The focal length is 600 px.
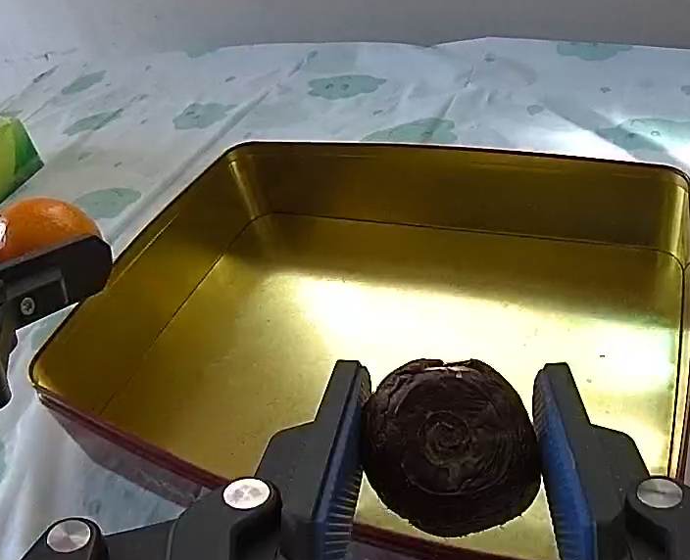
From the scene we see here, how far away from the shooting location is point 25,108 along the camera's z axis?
0.672 meters

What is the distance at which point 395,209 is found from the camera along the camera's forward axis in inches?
12.08

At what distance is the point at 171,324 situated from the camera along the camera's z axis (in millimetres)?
299

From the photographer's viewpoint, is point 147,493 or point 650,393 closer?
point 650,393

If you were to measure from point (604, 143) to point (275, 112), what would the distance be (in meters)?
0.252

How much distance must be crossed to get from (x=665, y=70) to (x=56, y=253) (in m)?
0.399

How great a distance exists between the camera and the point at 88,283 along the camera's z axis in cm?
17.6

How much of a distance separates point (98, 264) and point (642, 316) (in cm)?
20.8

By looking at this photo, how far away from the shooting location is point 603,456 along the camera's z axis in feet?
0.275

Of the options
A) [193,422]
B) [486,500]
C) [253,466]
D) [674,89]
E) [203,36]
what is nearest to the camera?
[486,500]

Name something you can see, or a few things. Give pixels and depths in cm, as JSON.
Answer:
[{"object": "dark brown ridged fruit", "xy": [453, 447], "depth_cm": 10.3}]

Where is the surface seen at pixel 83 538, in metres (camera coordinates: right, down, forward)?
(-0.038, 0.037, 0.074)

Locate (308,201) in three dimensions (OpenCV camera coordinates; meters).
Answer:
(-0.021, -0.043, 0.331)

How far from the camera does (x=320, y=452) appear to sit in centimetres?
9.3

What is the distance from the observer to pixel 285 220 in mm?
342

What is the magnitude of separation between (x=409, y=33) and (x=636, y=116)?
365 millimetres

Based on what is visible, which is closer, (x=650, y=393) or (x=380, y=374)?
(x=650, y=393)

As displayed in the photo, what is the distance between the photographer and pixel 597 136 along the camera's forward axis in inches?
13.20
